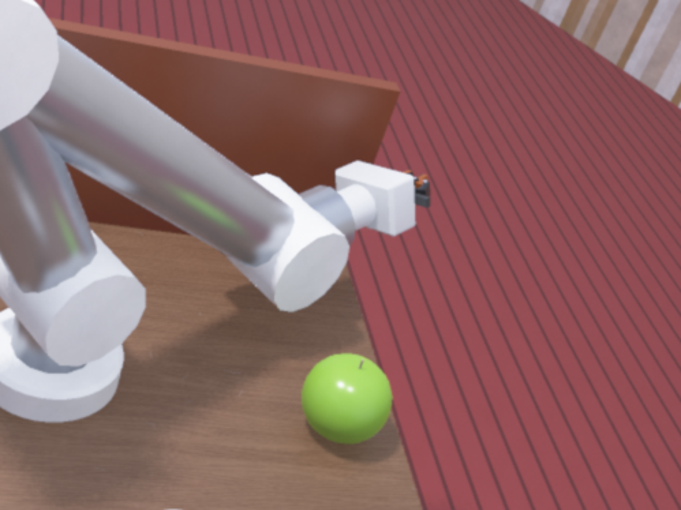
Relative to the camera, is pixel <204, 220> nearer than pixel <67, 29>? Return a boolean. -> True
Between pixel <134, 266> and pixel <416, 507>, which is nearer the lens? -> Pixel <416, 507>
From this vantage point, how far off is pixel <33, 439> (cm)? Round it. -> Roughly 83 cm
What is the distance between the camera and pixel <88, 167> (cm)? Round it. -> Roughly 74 cm
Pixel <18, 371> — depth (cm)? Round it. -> Roughly 84 cm
